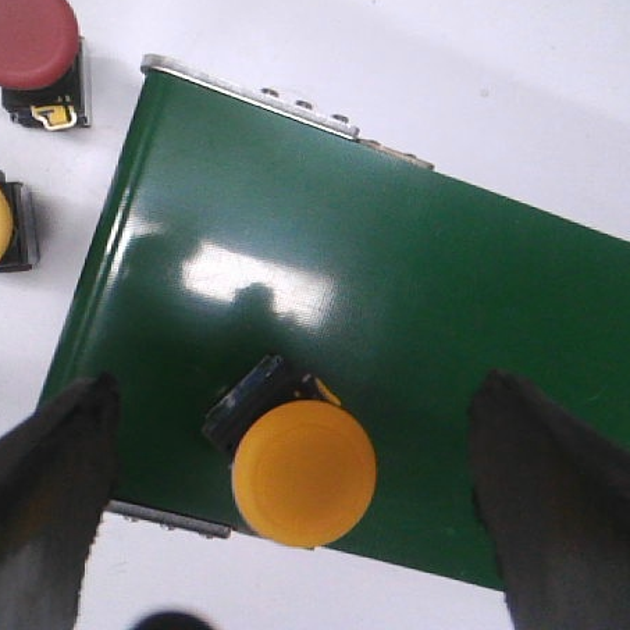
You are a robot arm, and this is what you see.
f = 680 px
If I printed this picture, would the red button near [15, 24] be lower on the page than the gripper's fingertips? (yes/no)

No.

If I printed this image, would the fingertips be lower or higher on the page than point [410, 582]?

The fingertips are higher in the image.

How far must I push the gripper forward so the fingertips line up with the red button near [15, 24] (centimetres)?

That'd be 14.3 centimetres.

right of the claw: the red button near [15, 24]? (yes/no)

no

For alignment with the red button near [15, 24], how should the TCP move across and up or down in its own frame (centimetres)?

The gripper should go 9.0 centimetres left and 6.7 centimetres up.

